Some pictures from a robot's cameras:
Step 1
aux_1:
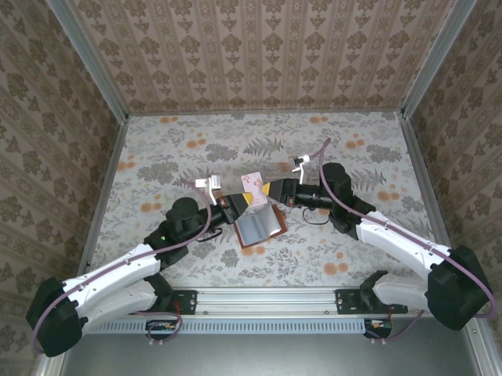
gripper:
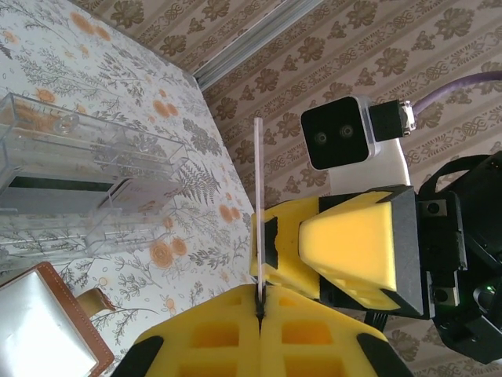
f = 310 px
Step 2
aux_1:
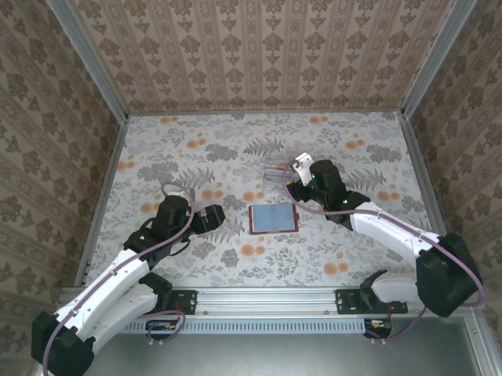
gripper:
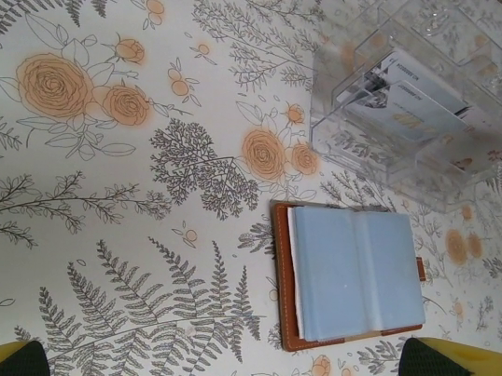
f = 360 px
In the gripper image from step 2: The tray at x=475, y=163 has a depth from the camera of 13.2 inches.
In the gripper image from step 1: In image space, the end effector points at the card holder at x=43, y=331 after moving down.
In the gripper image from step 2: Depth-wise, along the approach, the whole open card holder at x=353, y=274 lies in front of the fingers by 6.4 inches.
